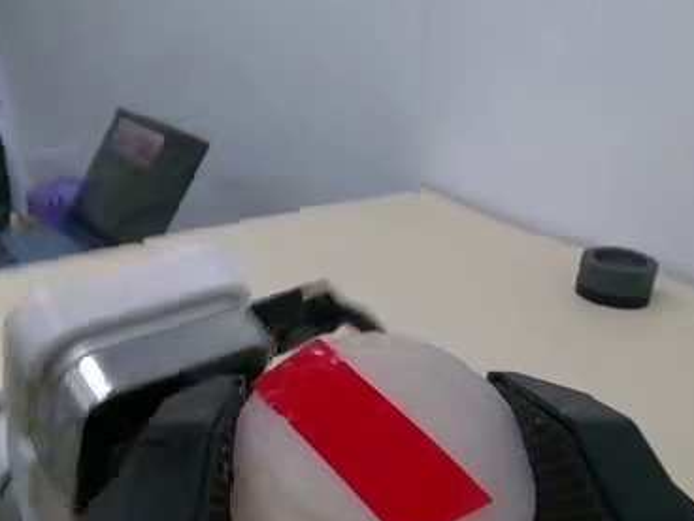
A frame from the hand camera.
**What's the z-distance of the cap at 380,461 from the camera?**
8 cm

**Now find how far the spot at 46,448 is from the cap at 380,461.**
8 cm

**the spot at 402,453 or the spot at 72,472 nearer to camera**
the spot at 402,453

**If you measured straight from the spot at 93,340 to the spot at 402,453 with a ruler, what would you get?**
7 cm

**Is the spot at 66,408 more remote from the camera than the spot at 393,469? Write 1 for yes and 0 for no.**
1

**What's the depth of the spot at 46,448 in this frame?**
13 cm

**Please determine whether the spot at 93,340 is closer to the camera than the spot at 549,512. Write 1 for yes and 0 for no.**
0

